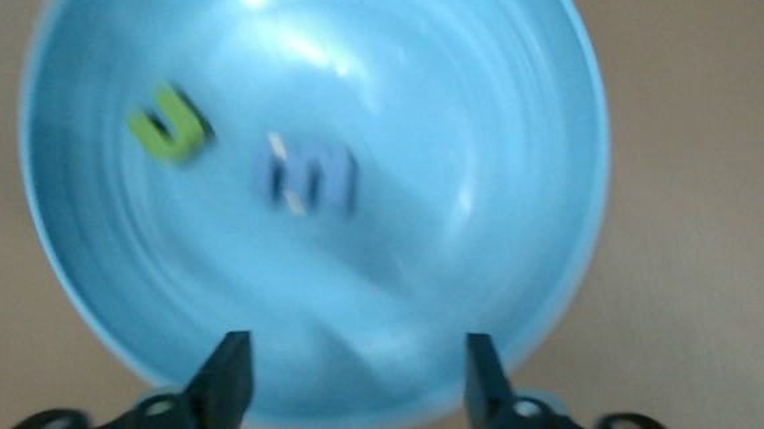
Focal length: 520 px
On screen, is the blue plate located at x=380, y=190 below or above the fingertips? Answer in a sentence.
The blue plate located at x=380, y=190 appears above the fingertips in the image.
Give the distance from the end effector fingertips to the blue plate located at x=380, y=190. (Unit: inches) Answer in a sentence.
The gap between the jaw tips and the blue plate is about 2.6 inches.
